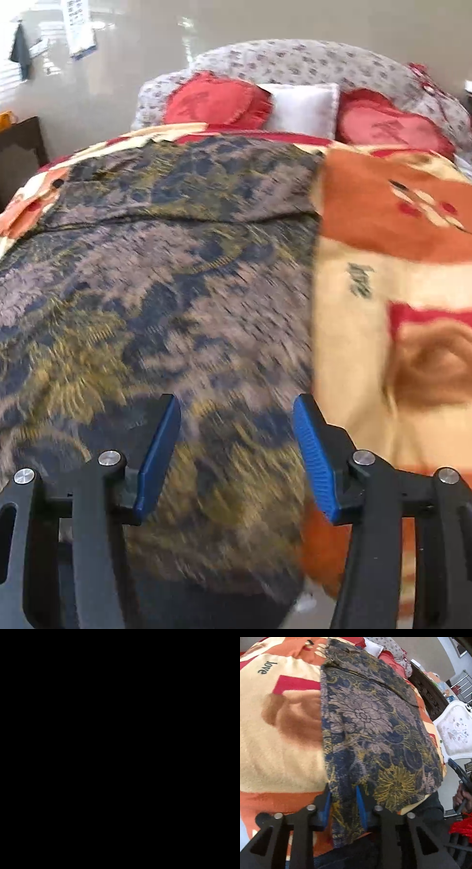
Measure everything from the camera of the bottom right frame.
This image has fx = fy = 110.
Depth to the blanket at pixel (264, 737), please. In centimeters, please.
7.4 cm.
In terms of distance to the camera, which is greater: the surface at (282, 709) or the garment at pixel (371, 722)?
The garment at pixel (371, 722).
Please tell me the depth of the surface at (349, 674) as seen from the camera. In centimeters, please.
23.1 cm.
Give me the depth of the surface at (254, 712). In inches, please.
2.8 in.
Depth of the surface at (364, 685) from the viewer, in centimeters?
24.0 cm.
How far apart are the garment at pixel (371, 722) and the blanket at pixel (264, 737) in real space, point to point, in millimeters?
163 mm.
